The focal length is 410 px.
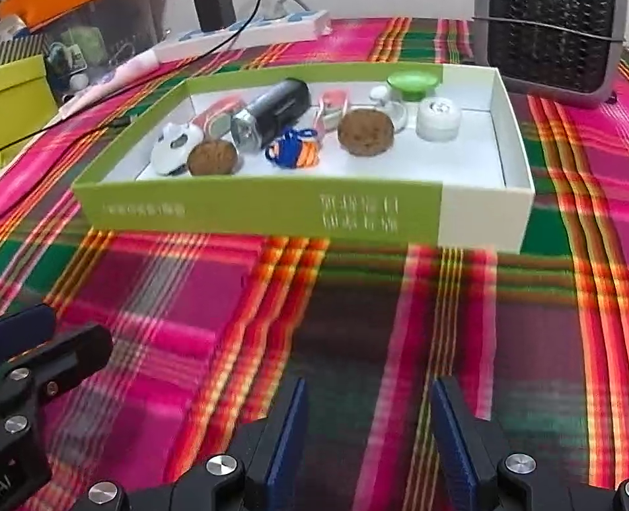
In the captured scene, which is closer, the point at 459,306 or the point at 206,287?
the point at 459,306

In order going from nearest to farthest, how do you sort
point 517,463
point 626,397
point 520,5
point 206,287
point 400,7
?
1. point 517,463
2. point 626,397
3. point 206,287
4. point 520,5
5. point 400,7

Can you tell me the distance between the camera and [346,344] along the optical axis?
148mm

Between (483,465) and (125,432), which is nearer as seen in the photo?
(483,465)

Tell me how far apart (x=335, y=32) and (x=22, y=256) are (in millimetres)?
427

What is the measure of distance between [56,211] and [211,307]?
0.626 ft

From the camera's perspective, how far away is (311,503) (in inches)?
4.29

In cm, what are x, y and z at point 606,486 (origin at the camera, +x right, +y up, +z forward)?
(9.1, -7.4, 8.9)

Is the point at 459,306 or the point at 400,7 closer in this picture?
the point at 459,306

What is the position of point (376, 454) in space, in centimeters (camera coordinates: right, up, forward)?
(1.9, -6.3, 11.7)

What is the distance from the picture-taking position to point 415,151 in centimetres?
23.0

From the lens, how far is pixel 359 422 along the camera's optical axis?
126mm

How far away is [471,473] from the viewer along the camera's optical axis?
70mm

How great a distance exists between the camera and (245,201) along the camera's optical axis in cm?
18.1

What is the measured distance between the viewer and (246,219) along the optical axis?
19.0 centimetres

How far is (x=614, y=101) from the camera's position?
266mm

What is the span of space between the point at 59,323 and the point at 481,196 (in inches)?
8.32

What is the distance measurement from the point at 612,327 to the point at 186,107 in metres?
0.32

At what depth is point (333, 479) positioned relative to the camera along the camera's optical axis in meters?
0.11

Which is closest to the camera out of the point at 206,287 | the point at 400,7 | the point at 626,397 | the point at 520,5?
the point at 626,397

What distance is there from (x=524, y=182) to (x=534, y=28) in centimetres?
16.8

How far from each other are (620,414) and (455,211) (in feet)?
0.34

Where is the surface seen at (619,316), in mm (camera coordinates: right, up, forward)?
(124, -23, 131)
